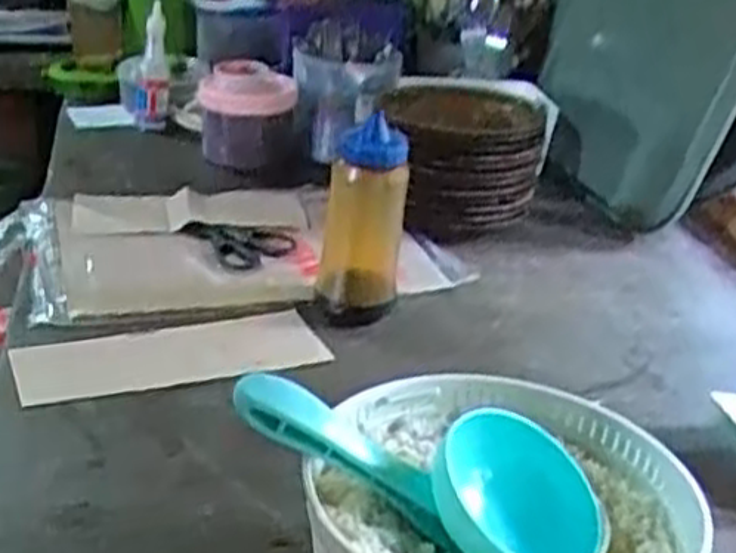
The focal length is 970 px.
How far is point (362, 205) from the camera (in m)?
0.848
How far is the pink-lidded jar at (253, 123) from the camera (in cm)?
127.2
